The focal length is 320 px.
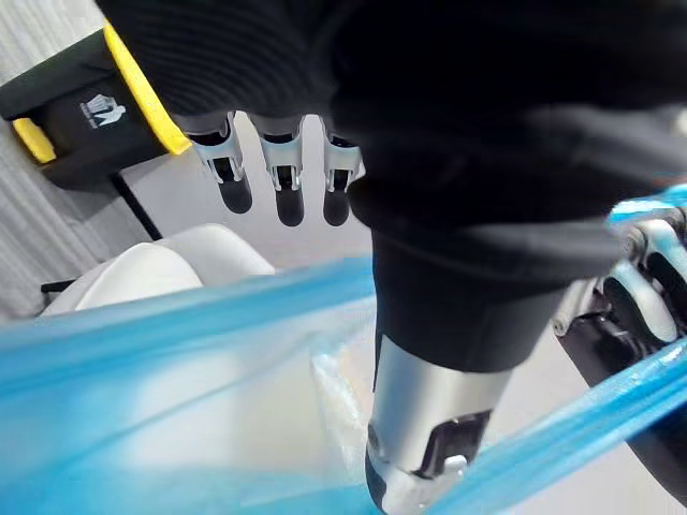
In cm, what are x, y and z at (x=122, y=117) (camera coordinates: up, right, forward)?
(42.0, -63.7, 90.9)

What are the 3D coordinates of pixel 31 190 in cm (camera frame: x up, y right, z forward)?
(20.5, -84.7, 85.7)

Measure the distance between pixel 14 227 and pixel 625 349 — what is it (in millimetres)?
1151

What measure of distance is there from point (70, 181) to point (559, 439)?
4.281 feet

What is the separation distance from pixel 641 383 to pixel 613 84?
0.385 ft

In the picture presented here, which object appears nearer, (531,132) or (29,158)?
(531,132)

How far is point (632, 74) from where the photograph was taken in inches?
1.69

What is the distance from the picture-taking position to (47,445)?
125 millimetres

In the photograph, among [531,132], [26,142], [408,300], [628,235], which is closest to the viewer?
[531,132]

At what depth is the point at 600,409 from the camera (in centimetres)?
11.7

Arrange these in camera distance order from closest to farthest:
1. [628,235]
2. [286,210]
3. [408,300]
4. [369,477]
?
1. [408,300]
2. [369,477]
3. [628,235]
4. [286,210]

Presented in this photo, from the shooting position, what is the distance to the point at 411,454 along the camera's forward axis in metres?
0.08

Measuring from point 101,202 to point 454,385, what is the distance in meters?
1.35

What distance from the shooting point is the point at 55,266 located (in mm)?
864

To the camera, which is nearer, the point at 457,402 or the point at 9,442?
the point at 457,402

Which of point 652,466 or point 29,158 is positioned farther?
point 29,158

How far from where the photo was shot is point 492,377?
0.07 m

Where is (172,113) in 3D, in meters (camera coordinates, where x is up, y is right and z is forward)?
(0.039, -0.045, 0.082)

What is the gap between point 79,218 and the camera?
3.227 feet

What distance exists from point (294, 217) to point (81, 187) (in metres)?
1.20

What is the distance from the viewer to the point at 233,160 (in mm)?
142

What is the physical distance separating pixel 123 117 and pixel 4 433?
41.59 inches

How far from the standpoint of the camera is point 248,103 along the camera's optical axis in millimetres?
73
